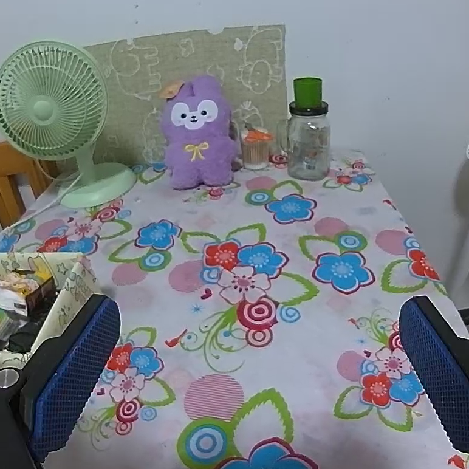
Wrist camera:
In a horizontally flipped copy of this image, which side of the green desk fan would the green lid be on, right or left?

Left

To line the green desk fan up horizontally with the purple plush rabbit in the image, which way should it not slide, right or left?

Left

If a vertical line is drawn on the image halfway between the purple plush rabbit and the green lid, is the green lid to its right or left?

Right

